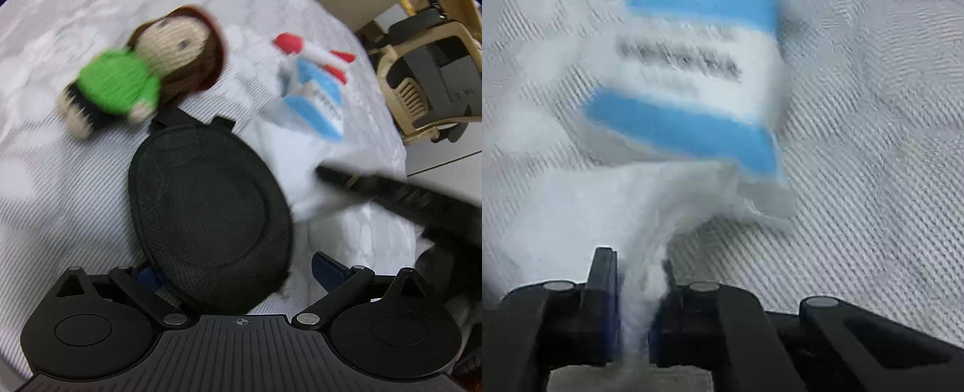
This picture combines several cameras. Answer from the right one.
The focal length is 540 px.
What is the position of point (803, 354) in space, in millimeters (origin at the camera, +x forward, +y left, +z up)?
(86, -14, -26)

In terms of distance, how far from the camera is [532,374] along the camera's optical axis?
70 mm

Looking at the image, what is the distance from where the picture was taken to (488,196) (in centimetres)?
24.1

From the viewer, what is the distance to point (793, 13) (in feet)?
0.825

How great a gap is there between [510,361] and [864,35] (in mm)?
220

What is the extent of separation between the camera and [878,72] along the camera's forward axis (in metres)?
0.231

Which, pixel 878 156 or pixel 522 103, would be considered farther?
pixel 522 103

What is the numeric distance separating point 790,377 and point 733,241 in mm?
142

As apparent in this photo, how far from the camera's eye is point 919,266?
0.195 metres

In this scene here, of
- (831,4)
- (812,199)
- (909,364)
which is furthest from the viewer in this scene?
(831,4)

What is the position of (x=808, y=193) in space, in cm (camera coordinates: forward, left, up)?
(21.5, -3.4, 0.1)

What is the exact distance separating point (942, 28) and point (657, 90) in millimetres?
141

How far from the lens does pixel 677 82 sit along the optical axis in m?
0.192

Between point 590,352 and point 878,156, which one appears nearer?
point 590,352

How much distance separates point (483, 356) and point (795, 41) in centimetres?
21.2

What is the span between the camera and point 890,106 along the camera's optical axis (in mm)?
223

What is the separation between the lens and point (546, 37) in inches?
10.82

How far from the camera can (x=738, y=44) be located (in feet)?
0.630

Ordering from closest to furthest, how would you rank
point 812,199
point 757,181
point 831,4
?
point 757,181
point 812,199
point 831,4

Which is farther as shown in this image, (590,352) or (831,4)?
(831,4)

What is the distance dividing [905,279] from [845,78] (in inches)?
3.61

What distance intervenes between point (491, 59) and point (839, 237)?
0.689 feet

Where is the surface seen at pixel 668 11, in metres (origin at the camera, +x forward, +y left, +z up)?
(0.202, 0.020, 0.072)
